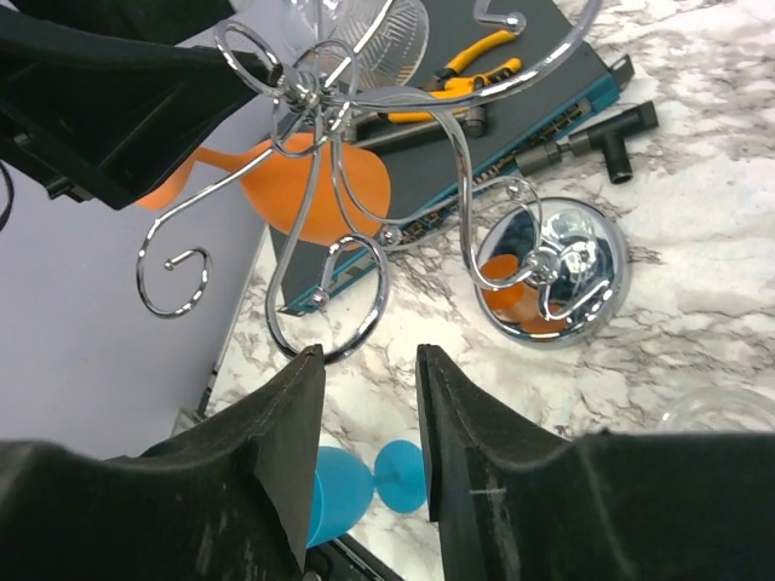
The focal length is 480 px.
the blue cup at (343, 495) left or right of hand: left
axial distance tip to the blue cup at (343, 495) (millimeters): 42
